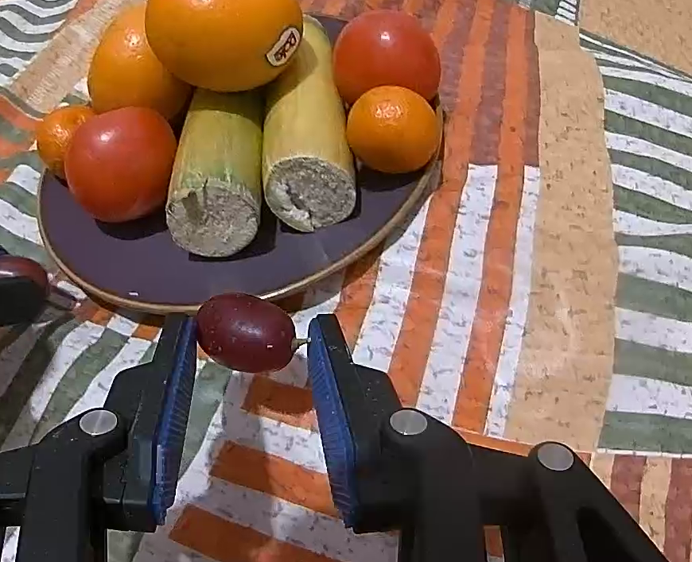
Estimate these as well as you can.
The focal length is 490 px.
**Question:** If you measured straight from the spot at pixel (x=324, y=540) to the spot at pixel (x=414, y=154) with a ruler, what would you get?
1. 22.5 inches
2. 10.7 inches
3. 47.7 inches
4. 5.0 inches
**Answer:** 4.

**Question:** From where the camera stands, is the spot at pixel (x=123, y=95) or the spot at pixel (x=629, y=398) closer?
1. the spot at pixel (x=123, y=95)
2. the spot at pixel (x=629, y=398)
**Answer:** 2.

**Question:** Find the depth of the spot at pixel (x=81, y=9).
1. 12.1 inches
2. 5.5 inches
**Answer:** 1.

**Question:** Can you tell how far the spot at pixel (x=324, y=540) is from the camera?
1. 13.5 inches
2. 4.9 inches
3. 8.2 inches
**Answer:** 2.

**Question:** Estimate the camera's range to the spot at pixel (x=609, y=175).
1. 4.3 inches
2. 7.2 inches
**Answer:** 2.

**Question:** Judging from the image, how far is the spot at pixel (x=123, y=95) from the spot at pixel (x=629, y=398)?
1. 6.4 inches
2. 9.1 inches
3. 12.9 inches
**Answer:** 2.

